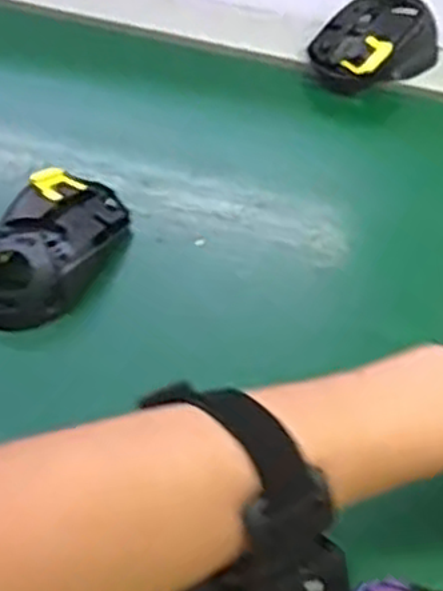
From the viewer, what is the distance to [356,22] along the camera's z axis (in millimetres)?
667

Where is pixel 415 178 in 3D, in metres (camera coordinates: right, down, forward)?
(0.163, -0.097, 0.723)

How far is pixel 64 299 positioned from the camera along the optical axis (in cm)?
52.2

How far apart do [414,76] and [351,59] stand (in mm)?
55

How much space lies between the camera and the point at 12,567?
0.25 meters

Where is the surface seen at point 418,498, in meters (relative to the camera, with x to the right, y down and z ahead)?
(0.107, 0.110, 0.449)

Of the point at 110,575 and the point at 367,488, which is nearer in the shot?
the point at 110,575

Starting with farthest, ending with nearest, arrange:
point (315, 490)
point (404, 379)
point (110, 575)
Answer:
point (404, 379), point (315, 490), point (110, 575)

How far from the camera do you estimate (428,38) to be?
2.201ft

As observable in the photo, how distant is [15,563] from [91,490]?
0.03m

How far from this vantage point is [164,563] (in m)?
0.28

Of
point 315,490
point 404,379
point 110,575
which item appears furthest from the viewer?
point 404,379

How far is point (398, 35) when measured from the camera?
2.144 feet

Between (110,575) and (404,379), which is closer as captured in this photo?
(110,575)

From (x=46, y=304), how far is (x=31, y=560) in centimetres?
27.6

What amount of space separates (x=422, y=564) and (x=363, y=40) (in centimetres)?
39.4

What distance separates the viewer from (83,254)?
20.58 inches

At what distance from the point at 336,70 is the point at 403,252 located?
0.19m

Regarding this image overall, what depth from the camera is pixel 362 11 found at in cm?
67.5

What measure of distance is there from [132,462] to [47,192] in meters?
0.31

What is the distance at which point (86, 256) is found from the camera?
52.3 cm

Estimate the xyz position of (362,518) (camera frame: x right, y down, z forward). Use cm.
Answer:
(7.4, 11.7, 43.5)
